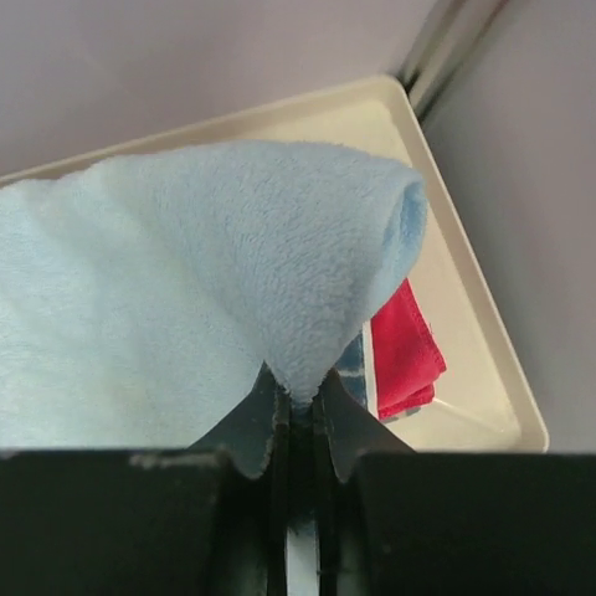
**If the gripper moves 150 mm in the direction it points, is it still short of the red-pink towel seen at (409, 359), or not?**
Nope.

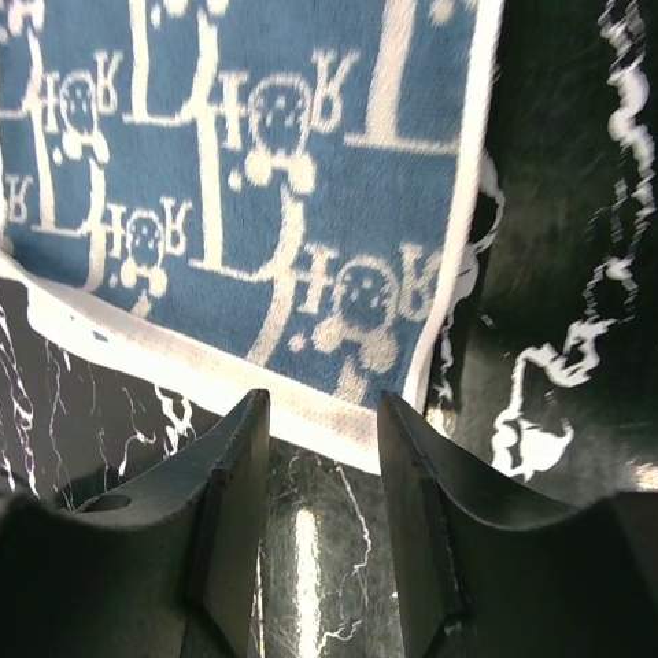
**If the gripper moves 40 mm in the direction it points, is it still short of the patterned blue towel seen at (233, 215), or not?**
Yep.

